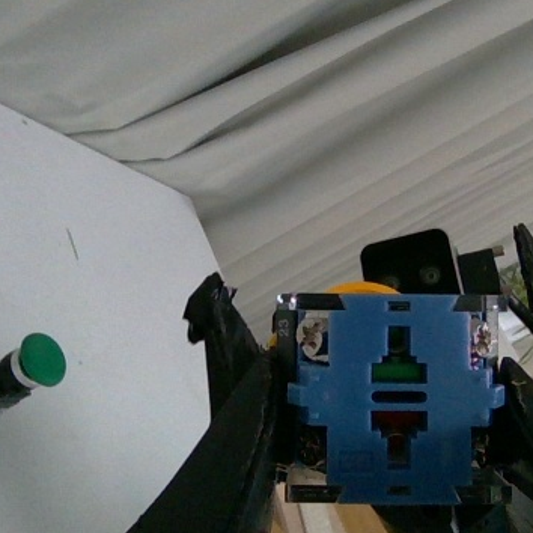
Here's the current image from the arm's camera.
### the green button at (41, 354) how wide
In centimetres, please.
3.1 cm

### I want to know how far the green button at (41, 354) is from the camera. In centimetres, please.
39.4 cm

